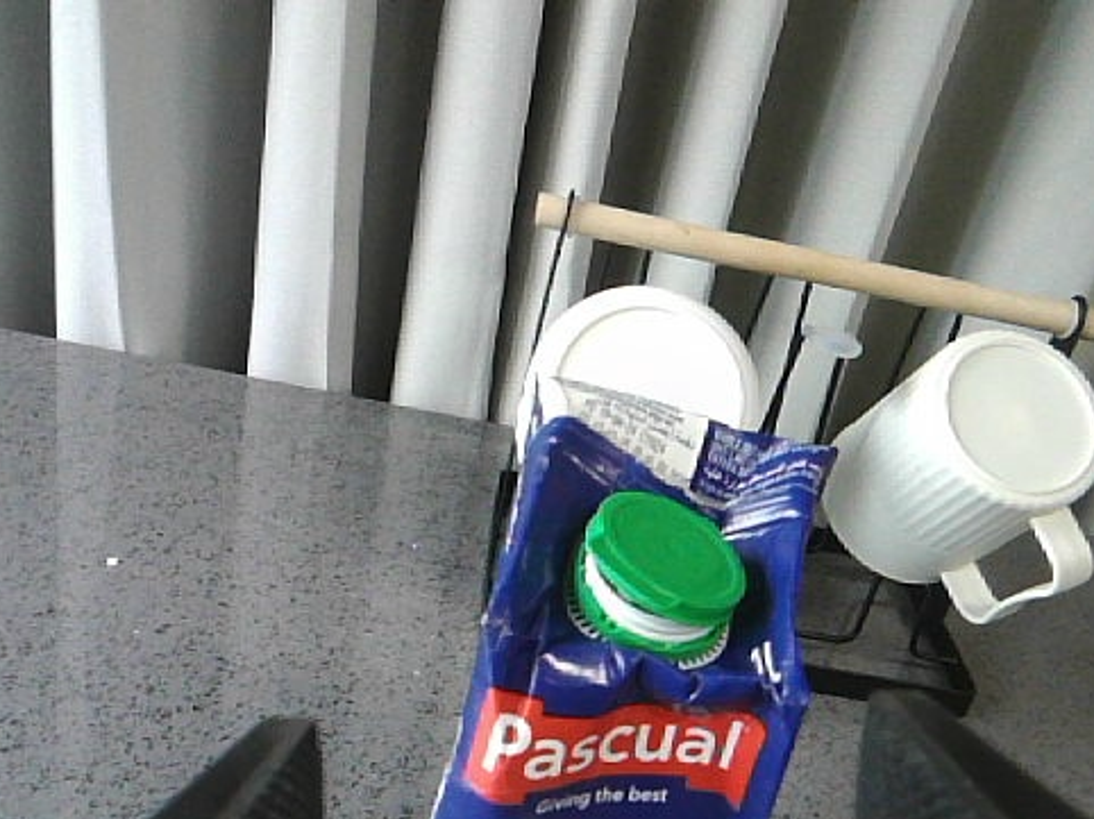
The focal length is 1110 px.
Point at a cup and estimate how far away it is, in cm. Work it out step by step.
Pixel: (983, 448)
Endpoints: (901, 385), (1067, 587)
Size in the image = sqrt((1067 - 901)^2 + (587 - 385)^2) = 261 px
Actual size ≈ 9.9 cm
Depth = focal length * actual size / size in the image = 1110 * 9.9 / 261 = 42.1 cm
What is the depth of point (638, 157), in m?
0.610
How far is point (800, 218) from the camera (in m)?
0.616
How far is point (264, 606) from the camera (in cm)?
46.7
